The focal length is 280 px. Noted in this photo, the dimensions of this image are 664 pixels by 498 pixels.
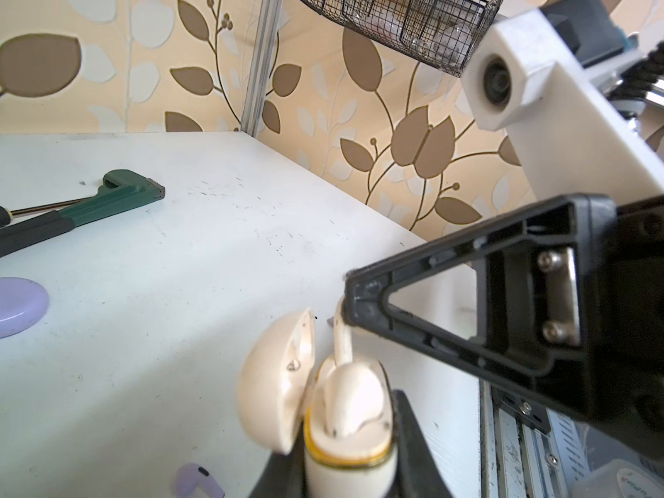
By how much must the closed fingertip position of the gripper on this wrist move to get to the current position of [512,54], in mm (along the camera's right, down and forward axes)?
(62, -119, 6)

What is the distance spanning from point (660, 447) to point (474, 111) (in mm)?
128

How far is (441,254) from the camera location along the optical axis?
0.313 ft

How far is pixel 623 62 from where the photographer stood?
0.095 m

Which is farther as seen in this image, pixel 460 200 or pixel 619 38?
pixel 460 200

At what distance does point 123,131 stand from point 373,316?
26.33 inches

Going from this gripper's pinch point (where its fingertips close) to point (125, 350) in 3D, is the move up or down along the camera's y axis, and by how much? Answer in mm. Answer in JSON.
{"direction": "down", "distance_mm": 28}

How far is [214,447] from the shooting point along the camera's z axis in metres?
0.209

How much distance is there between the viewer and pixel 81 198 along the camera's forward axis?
1.198 feet

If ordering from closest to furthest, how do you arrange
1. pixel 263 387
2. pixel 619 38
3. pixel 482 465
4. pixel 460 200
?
1. pixel 263 387
2. pixel 619 38
3. pixel 482 465
4. pixel 460 200

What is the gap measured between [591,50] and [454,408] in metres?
0.319

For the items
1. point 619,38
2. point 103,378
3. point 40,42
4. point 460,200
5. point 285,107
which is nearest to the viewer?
point 619,38

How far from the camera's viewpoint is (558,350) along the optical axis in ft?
0.262

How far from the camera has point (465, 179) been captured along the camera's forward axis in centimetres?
63.3

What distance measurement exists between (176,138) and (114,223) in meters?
0.318

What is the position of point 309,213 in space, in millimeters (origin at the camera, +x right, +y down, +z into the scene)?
(-41, -65, 547)

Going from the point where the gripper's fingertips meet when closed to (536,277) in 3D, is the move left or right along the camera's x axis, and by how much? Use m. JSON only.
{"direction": "right", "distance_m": 0.062}

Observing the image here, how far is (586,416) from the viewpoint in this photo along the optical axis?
75 mm

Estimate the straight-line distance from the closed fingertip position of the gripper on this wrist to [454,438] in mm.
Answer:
253

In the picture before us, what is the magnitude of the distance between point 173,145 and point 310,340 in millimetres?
611

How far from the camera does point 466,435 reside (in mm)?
283

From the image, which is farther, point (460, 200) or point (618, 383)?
point (460, 200)

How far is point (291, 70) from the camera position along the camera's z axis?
0.742 metres

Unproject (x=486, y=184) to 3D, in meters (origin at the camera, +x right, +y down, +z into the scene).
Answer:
(0.357, -0.140, 0.616)

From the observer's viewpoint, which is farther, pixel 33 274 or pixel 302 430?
pixel 33 274

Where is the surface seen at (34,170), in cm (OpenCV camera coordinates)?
(-37.2, -9.3, 37.7)

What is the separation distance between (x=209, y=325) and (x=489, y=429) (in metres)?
0.317
